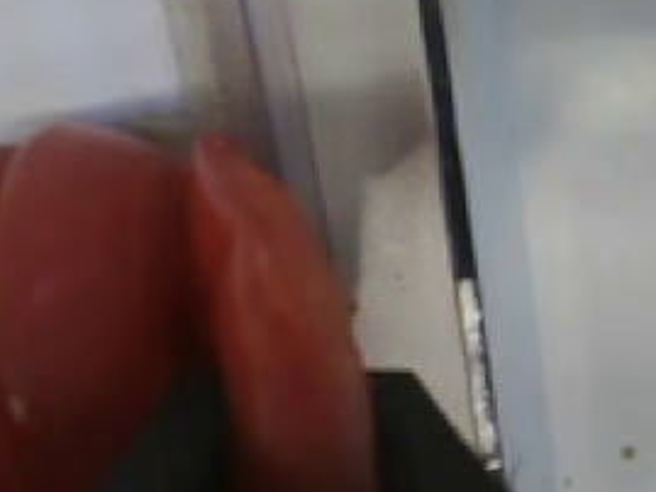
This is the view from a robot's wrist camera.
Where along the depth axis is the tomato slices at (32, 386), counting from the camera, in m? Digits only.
0.118
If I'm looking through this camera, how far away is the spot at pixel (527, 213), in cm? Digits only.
16.9
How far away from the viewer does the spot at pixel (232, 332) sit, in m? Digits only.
0.109
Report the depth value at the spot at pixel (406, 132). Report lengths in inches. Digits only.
6.6
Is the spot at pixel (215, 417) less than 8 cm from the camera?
No.
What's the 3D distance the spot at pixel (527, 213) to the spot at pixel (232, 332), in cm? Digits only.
7.2
